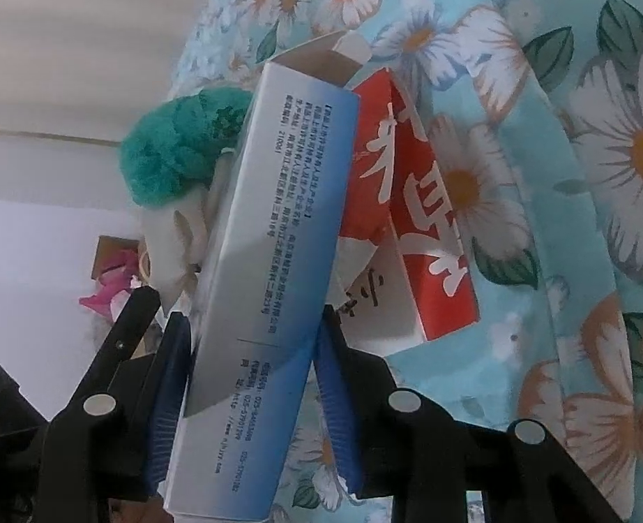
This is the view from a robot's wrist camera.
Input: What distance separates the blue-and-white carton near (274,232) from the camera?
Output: 113 mm.
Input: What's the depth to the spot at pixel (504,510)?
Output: 61 mm.
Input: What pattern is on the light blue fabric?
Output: It has a pattern of large flowers and green leaves.
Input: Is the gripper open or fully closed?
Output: Open, with jaws apart
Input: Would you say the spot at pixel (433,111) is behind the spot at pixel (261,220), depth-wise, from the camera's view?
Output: Yes.
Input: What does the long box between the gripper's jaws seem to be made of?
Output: It seems to be made of thin cardboard.
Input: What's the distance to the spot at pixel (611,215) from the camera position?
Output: 116 mm.
